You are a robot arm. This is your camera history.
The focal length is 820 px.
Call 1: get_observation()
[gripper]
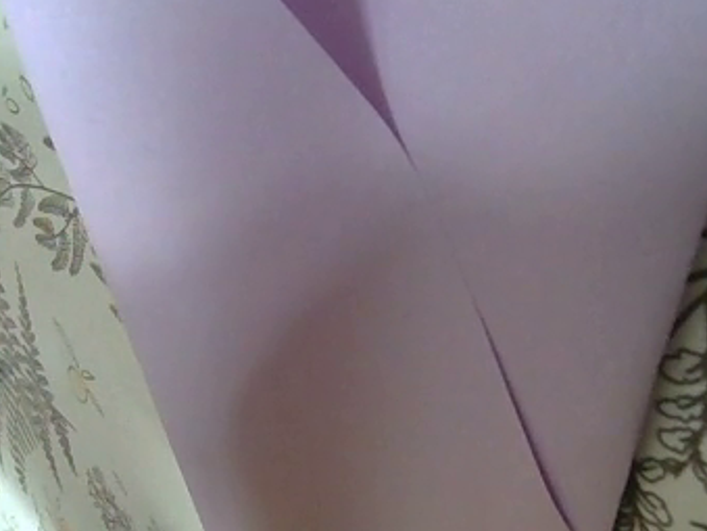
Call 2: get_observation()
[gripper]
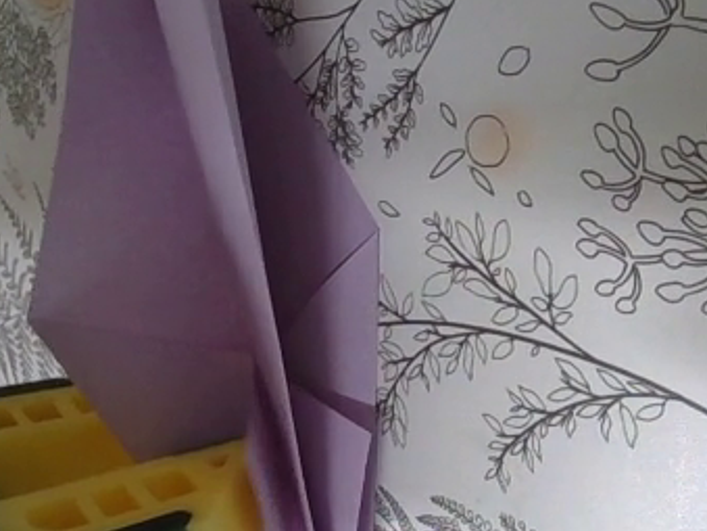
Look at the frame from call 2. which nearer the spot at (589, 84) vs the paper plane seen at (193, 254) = spot at (589, 84)
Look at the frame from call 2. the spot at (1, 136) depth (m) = 0.31
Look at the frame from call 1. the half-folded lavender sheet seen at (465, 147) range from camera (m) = 0.06
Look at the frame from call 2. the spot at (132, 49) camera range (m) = 0.17
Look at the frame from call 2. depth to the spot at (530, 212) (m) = 0.14
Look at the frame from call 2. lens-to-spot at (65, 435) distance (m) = 0.18
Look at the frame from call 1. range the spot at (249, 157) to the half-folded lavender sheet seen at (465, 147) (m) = 0.03
